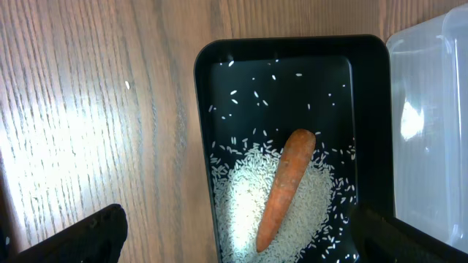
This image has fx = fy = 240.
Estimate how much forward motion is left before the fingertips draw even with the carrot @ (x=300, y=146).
4.9 in.
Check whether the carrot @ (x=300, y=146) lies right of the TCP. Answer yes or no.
Yes.
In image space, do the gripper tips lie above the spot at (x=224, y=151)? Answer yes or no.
No.
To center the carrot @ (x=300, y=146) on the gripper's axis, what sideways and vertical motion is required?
Right: 2.4 in, then down: 1.5 in.
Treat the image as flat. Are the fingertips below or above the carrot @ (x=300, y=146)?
Below.
